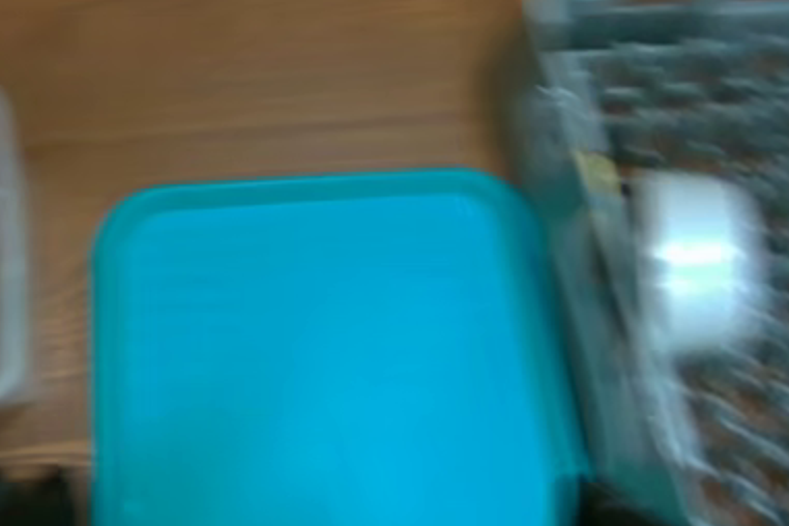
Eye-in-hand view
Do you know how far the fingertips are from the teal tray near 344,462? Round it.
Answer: 0.35 m
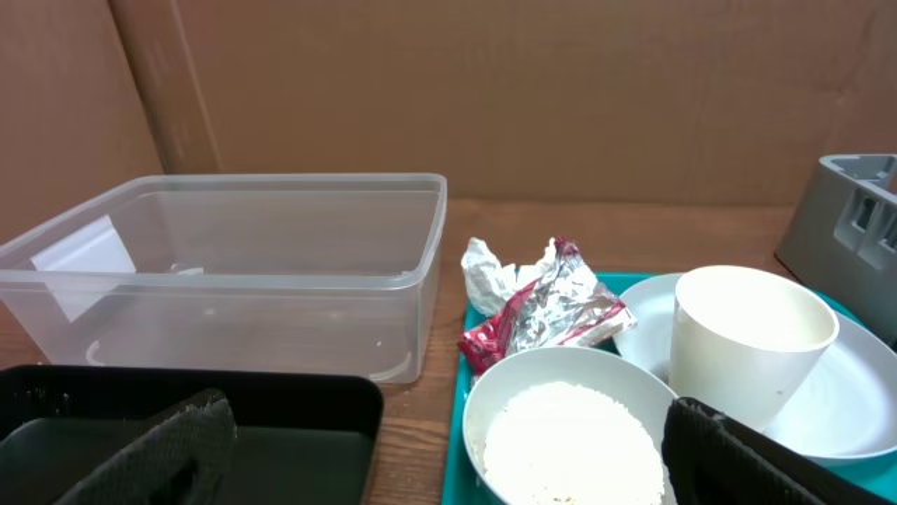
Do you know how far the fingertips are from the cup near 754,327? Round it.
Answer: 0.25 m
